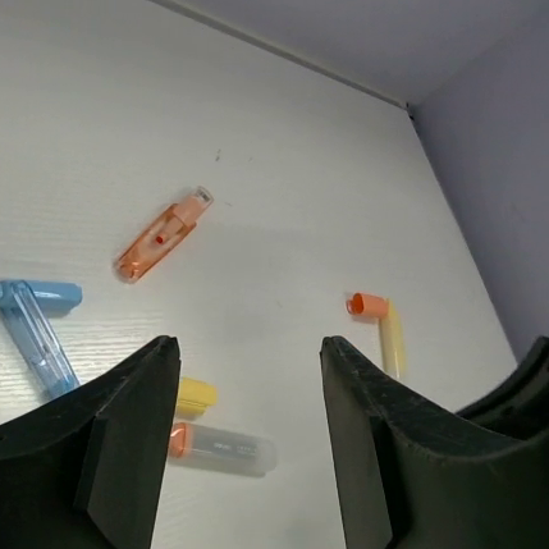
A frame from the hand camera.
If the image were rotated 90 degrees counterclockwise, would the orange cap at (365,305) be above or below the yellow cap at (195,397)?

Above

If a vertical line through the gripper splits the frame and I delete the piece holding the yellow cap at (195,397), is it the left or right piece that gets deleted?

Left

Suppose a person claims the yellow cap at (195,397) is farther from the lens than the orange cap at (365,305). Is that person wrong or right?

Wrong

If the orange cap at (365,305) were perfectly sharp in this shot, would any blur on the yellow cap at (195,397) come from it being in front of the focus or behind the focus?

In front of the focus

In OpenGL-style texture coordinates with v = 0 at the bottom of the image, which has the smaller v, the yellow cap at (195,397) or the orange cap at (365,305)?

The yellow cap

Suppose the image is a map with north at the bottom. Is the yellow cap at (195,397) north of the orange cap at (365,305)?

Yes

